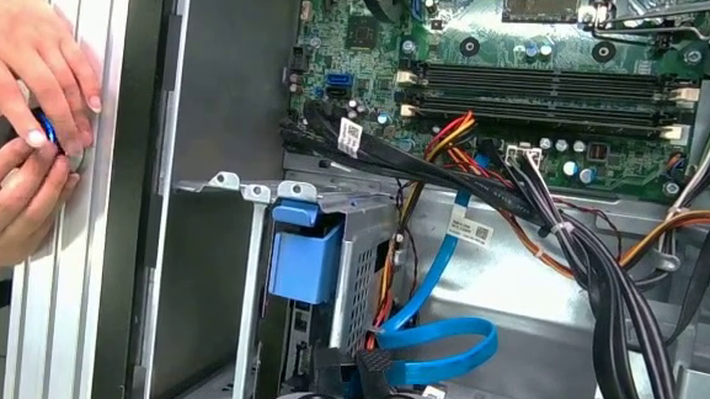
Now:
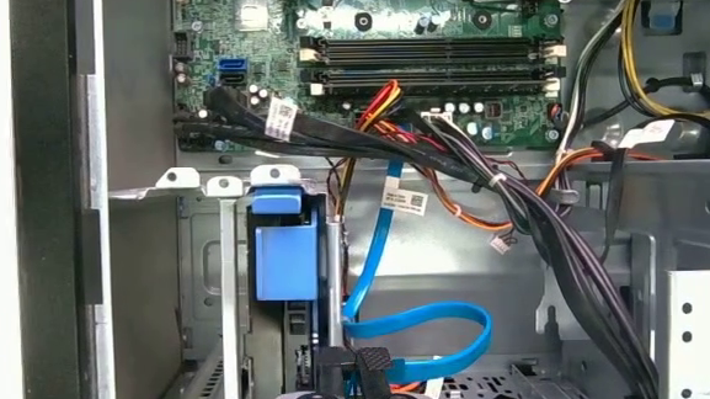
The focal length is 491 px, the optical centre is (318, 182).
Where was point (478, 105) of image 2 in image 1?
[578, 144]
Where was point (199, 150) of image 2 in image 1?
[303, 153]
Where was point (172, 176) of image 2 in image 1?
[221, 178]
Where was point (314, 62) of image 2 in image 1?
[410, 84]
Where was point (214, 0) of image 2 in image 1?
[333, 19]
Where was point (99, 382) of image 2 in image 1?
[146, 327]
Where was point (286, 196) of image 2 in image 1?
[300, 210]
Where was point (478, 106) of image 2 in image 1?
[577, 145]
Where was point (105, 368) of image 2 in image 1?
[151, 317]
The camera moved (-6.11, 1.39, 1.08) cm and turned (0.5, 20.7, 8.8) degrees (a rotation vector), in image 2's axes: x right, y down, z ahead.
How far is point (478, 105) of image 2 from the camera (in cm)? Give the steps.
Match in image 1: (578, 144)
Lens distortion: small
With the camera's turn undone = (578, 144) rotated by (-0.5, -20.7, -8.8) degrees = (373, 130)
Disparity in x = 373 - 478 = -105 px
Pixels from centre = 373 - 318 = 55 px
Depth = (focal length * move right - pixels from centre * move ahead) / disparity = (491 * (-6.11) - 55 * 1.08) / (-105) = (-3000.01 - 59.4) / (-105) = -3059.41 / (-105) = 29.1 cm
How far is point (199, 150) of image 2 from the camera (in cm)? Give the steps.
Match in image 1: (303, 153)
Lens distortion: small
With the camera's turn undone = (303, 153) rotated by (-0.5, -20.7, -8.8) degrees = (111, 172)
Disparity in x = 111 - 199 = -88 px
Pixels from centre = 111 - 318 = -207 px
Depth = (focal length * move right - pixels from centre * move ahead) / disparity = (491 * (-6.11) - (-207) * 1.08) / (-88) = (-3000.01 - (-223.56)) / (-88) = -2776.45 / (-88) = 31.6 cm
